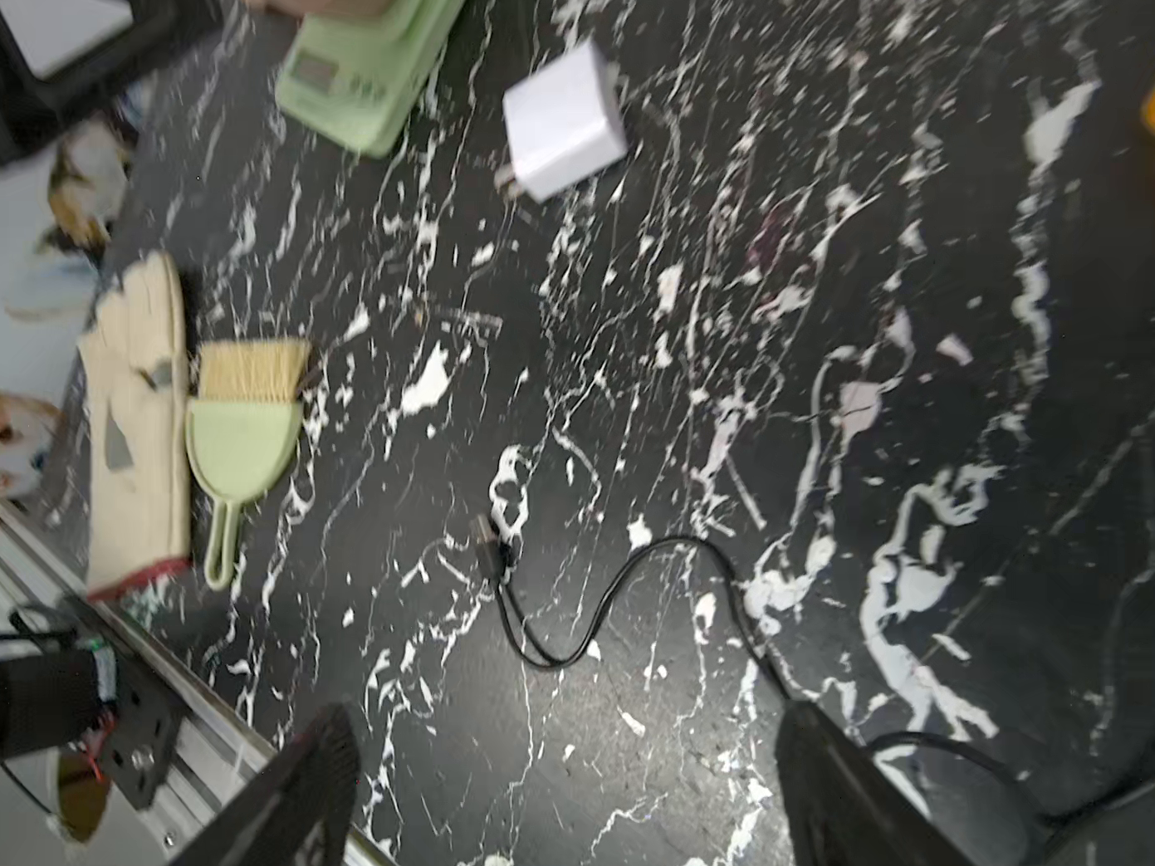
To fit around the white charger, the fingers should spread 5.7 cm.
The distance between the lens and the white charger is 26.9 cm.
